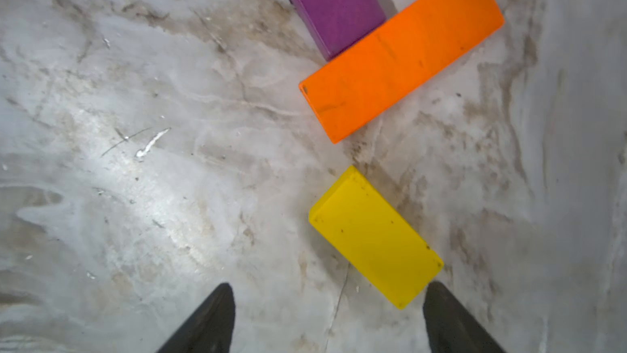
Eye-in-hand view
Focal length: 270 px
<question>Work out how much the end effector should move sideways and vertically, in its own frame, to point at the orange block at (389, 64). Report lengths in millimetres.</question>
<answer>You'd move 23 mm right and 64 mm up.</answer>
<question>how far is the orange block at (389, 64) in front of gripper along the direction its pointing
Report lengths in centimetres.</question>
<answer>5.3 cm more.</answer>
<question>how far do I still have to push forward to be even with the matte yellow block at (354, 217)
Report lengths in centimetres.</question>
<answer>Looks like 3.0 cm.</answer>
